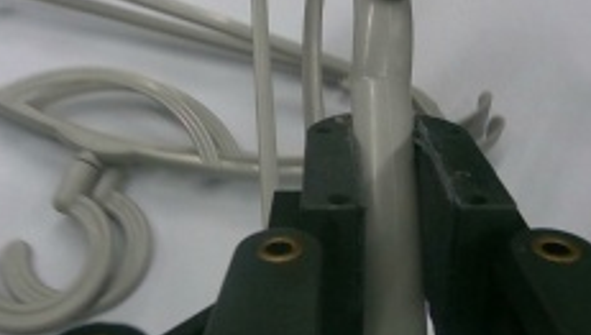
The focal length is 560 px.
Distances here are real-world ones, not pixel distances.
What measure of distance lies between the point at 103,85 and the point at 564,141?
0.966 ft

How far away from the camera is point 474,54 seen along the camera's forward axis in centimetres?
39.8

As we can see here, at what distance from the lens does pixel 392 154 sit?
0.345 ft

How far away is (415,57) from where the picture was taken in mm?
385

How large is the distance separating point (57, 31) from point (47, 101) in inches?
2.63

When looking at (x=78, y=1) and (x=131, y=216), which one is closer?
(x=131, y=216)

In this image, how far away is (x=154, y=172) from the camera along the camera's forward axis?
0.300m

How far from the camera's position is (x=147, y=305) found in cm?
26.0

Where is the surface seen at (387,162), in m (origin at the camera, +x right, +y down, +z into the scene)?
(0.017, -0.001, 0.104)

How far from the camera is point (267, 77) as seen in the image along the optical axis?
0.276 m

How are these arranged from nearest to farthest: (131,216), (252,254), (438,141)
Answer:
(252,254) → (438,141) → (131,216)

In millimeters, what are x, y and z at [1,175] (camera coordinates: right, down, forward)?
(-145, 3, 286)

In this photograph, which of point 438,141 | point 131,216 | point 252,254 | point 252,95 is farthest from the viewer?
point 252,95

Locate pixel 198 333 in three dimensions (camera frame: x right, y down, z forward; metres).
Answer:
(-0.012, 0.020, 0.071)

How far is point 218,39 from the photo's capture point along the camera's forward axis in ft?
1.156

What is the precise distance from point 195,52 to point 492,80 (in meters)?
0.208

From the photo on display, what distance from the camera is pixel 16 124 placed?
30.2cm

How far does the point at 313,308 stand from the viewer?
63mm

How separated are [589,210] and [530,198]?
3.9cm

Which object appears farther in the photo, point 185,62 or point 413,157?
point 185,62

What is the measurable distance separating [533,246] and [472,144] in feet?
0.092

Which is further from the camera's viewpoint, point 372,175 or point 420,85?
point 420,85

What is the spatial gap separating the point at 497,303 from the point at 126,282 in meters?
0.214
